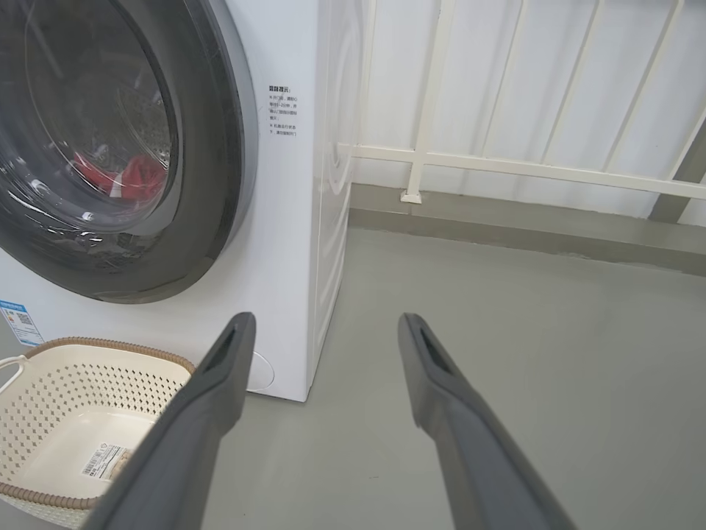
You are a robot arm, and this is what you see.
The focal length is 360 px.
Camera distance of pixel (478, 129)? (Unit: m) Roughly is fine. 1.30 meters
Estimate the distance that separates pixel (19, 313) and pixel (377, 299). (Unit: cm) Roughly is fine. 77 centimeters
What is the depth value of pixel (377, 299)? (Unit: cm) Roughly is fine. 95 centimeters
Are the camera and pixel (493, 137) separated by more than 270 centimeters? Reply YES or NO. NO
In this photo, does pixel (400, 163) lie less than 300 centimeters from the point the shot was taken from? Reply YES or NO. YES
